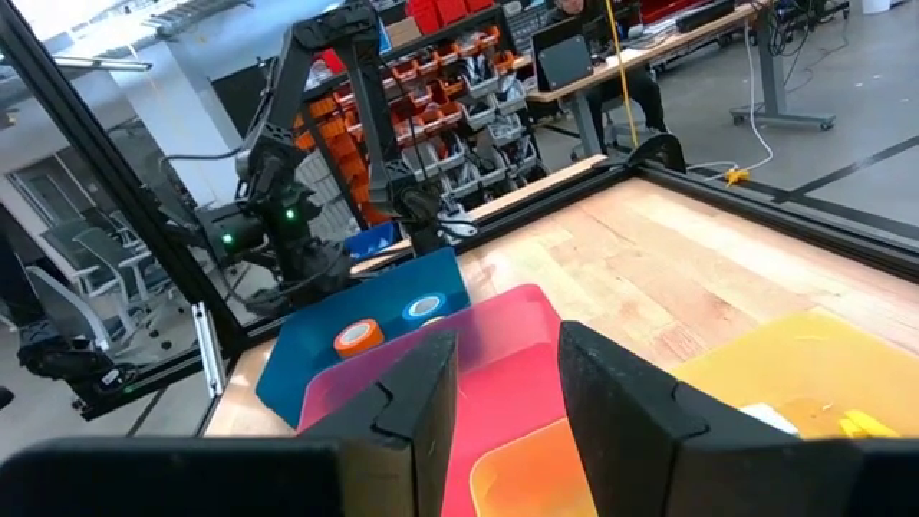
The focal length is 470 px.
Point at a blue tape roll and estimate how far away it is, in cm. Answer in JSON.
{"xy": [428, 306], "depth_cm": 60.2}
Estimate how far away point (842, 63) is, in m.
3.557
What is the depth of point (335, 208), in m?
3.035
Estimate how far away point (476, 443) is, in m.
0.407
